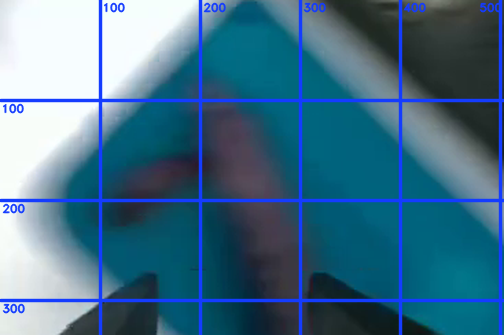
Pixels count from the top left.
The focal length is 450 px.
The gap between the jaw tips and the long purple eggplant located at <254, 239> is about 118 mm.
